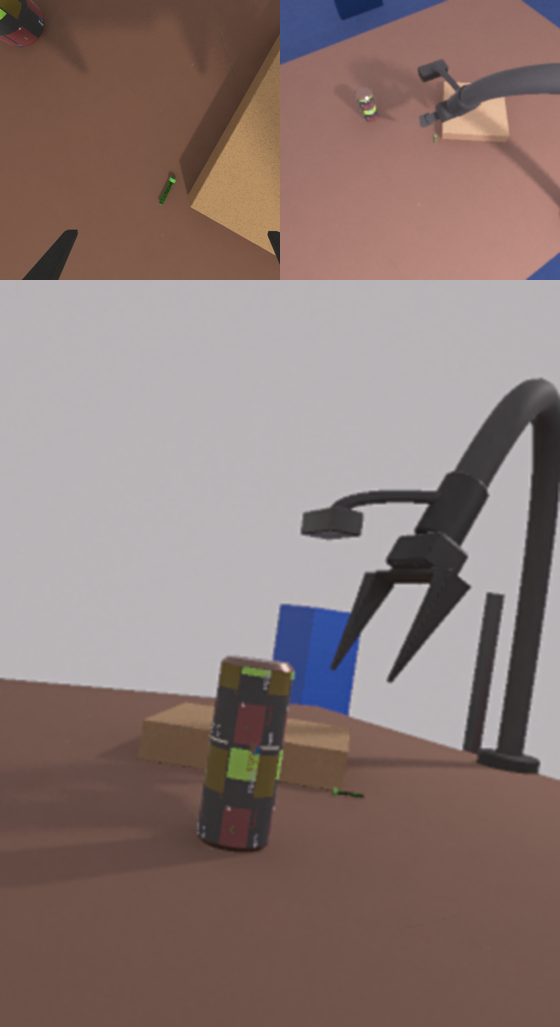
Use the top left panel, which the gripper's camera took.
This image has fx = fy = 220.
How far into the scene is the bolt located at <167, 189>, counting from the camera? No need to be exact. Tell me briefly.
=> It's about 24 cm away.
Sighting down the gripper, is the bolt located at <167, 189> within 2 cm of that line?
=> No
